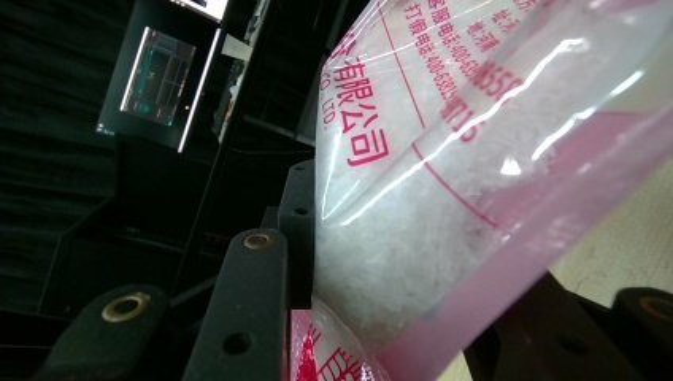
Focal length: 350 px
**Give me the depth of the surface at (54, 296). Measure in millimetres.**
1411 mm

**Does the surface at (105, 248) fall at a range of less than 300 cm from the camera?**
yes

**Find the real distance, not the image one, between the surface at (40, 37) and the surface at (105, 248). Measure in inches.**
43.5 in

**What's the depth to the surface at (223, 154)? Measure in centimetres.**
116.5 cm

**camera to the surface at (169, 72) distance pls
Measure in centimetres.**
148.8 cm

